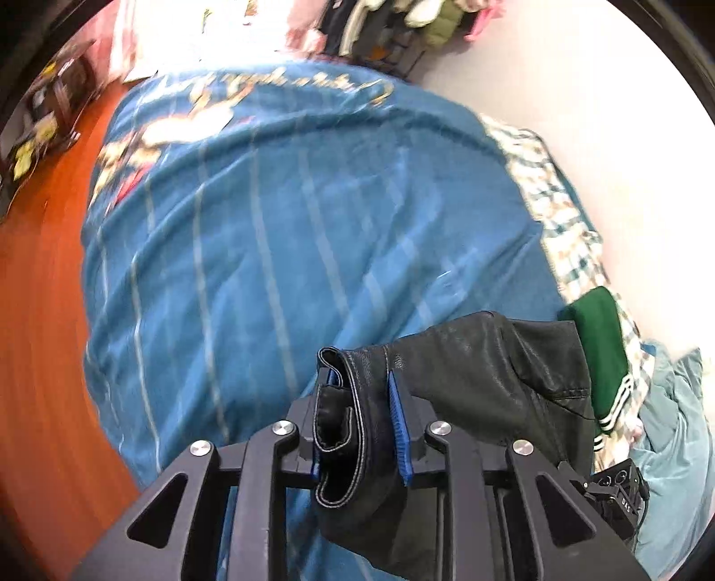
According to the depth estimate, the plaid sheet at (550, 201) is 0.707 m from the camera.
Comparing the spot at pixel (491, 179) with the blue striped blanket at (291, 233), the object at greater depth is the spot at pixel (491, 179).
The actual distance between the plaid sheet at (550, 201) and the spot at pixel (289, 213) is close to 0.877 m.
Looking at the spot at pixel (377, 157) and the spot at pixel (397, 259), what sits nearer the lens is the spot at pixel (397, 259).
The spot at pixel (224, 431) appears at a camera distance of 0.169 m.
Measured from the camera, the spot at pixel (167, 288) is 0.181 m away.
